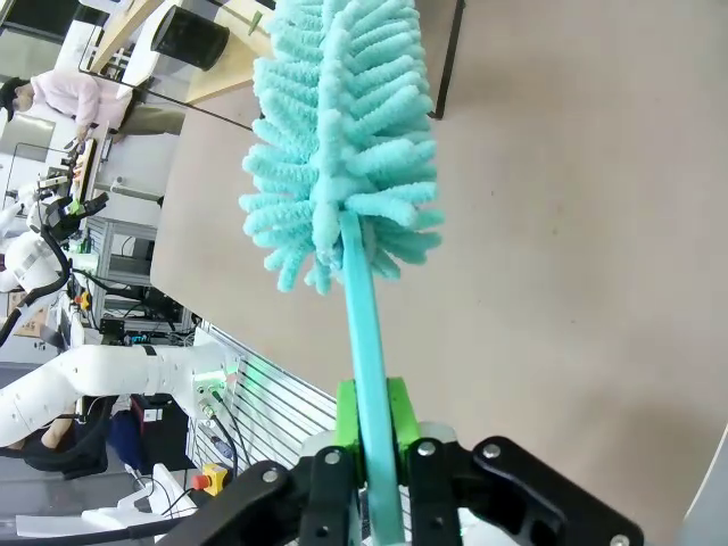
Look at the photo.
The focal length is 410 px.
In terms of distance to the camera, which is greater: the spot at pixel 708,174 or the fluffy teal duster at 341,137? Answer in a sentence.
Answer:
Between the spot at pixel 708,174 and the fluffy teal duster at 341,137, the one lying at greater depth is the spot at pixel 708,174.
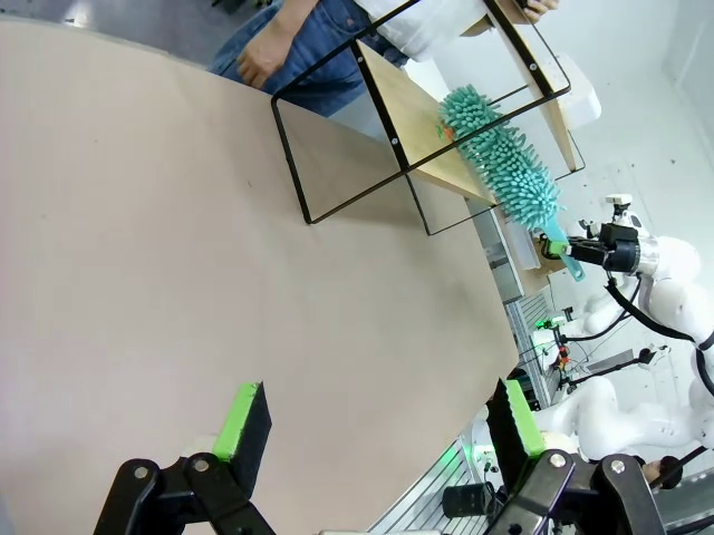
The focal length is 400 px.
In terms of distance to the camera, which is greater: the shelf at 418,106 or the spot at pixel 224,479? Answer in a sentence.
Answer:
Between the shelf at 418,106 and the spot at pixel 224,479, the one lying at greater depth is the shelf at 418,106.
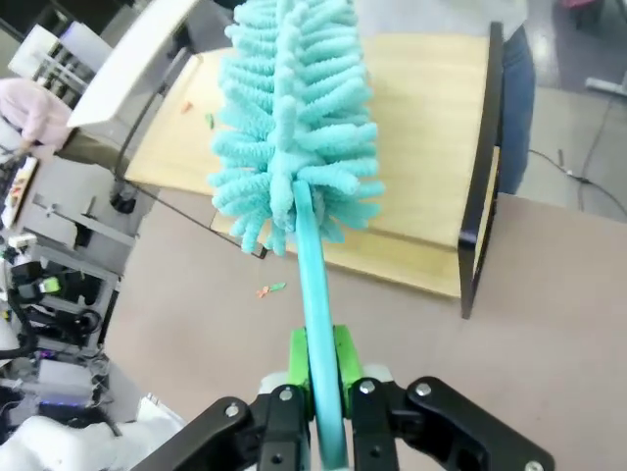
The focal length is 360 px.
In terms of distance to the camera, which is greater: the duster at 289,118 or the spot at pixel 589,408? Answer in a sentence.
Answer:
Between the duster at 289,118 and the spot at pixel 589,408, the one lying at greater depth is the spot at pixel 589,408.
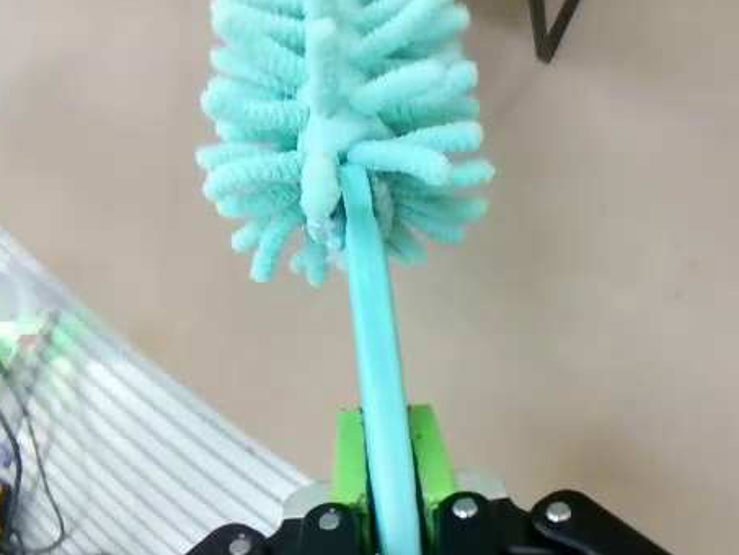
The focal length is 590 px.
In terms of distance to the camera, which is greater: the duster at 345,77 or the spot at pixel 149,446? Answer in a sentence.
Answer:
Between the duster at 345,77 and the spot at pixel 149,446, the one lying at greater depth is the spot at pixel 149,446.
